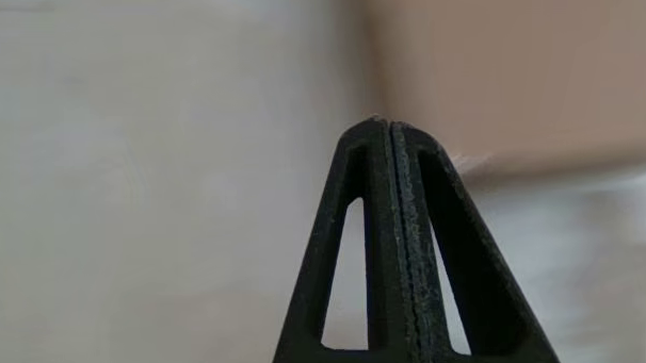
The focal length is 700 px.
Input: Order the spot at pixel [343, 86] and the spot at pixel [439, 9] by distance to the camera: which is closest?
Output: The spot at pixel [439, 9] is the nearer one.
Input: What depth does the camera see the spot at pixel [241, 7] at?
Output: Its depth is about 0.769 m.
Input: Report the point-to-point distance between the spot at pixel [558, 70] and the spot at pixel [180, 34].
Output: My estimate is 0.394 m.
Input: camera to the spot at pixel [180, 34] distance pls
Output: About 0.752 m from the camera.
